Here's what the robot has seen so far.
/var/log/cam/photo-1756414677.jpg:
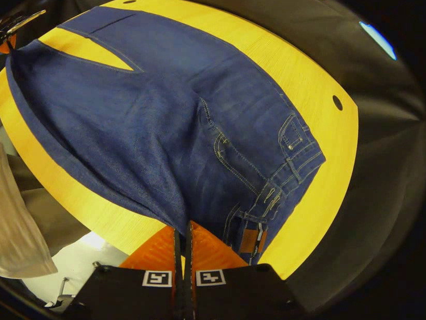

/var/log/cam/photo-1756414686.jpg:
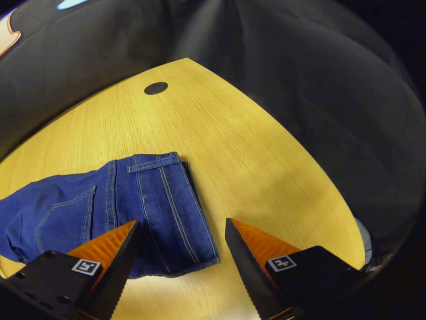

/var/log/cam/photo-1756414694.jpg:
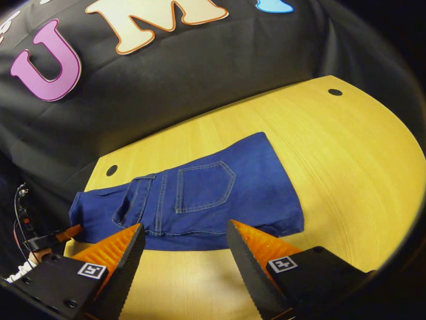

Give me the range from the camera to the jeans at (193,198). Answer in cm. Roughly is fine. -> roughly 31 cm
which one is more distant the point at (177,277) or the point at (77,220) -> the point at (77,220)
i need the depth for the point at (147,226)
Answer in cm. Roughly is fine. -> roughly 28 cm
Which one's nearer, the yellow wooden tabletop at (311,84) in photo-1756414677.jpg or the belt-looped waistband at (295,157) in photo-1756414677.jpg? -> the belt-looped waistband
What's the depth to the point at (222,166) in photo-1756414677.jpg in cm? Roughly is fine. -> roughly 25 cm
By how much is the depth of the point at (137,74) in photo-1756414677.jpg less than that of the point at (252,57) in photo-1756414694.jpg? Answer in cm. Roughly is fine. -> 18 cm
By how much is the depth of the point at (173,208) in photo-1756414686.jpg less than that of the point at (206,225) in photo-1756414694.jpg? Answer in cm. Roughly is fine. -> 10 cm
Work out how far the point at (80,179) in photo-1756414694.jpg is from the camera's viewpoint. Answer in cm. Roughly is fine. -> roughly 65 cm
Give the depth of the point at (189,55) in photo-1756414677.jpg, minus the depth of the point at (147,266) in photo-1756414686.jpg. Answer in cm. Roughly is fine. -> 14 cm
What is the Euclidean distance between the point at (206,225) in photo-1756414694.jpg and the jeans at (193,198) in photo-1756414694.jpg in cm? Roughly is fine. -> roughly 7 cm
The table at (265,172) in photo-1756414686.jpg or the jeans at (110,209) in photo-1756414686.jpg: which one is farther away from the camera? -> the table
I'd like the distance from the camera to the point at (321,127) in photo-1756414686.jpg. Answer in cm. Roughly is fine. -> roughly 51 cm
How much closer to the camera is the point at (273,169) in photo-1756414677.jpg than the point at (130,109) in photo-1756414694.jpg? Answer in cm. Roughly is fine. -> 24 cm
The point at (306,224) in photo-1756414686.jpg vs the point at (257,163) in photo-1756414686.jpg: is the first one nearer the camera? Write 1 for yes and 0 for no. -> 1
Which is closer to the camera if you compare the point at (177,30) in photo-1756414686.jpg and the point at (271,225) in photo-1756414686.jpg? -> the point at (271,225) in photo-1756414686.jpg
